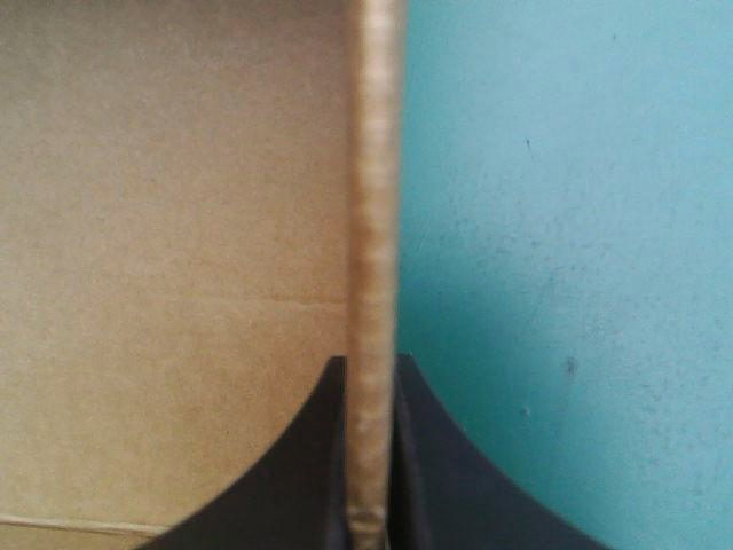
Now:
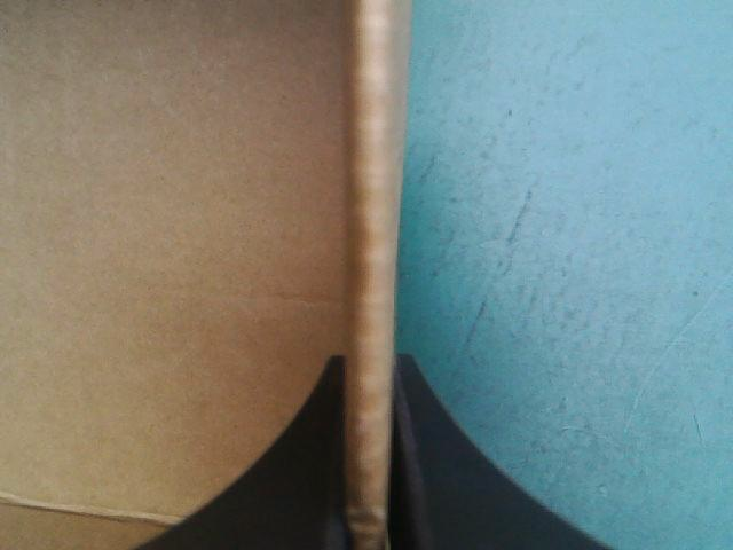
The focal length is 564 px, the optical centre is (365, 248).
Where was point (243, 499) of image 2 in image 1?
on the gripper
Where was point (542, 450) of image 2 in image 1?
hidden
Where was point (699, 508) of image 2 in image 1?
hidden
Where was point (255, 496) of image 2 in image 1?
on the gripper
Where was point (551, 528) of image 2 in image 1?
on the gripper
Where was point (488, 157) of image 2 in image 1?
hidden
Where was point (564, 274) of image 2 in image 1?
hidden
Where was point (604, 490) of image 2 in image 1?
hidden
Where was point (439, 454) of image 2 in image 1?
on the gripper
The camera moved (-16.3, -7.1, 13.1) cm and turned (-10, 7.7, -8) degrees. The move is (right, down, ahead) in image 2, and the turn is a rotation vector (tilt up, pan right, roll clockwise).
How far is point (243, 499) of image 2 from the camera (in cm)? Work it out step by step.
In image 1: it moves with the camera, so can't triangulate
Depth ≈ 7.0 cm
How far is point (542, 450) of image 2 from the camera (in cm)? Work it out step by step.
In image 1: hidden, so can't triangulate
Depth ≈ 24.4 cm
